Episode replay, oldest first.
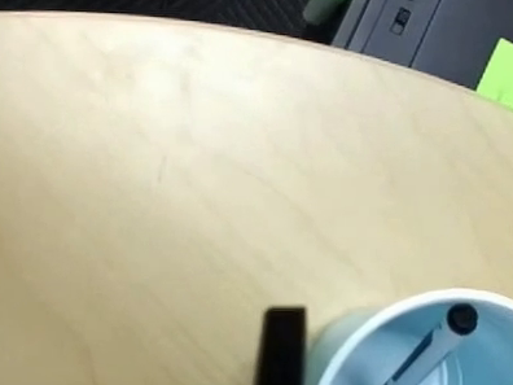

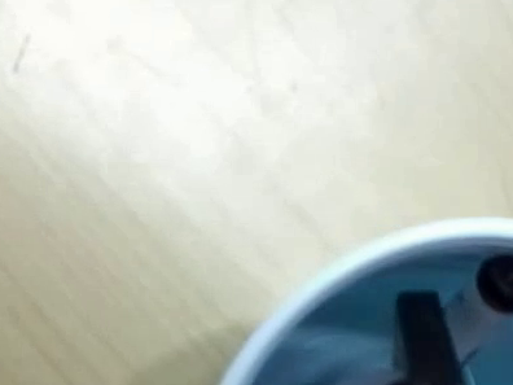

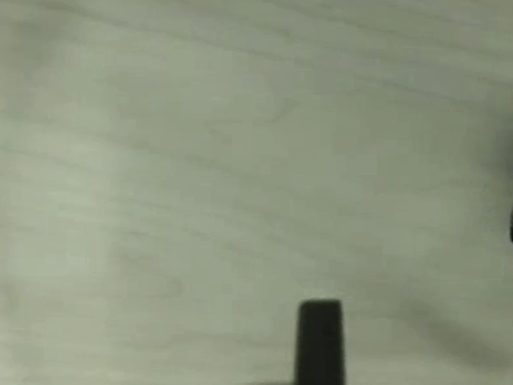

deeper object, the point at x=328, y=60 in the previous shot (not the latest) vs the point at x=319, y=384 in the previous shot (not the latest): the point at x=328, y=60 in the previous shot (not the latest)
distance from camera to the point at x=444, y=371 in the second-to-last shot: 13.4 centimeters
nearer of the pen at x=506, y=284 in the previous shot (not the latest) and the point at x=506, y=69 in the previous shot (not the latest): the pen at x=506, y=284 in the previous shot (not the latest)
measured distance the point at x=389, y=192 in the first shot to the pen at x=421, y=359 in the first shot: 10.8 centimeters
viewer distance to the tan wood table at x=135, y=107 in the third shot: 29.6 centimeters
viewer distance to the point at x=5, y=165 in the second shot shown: 25.7 centimeters
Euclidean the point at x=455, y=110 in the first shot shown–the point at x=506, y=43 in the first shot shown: 26.0 centimeters
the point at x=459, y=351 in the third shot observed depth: 32.4 centimeters
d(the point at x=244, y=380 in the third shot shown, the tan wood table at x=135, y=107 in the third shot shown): 11.0 centimeters
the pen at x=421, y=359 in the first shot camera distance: 33.0 centimeters
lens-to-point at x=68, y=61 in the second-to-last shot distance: 26.1 centimeters
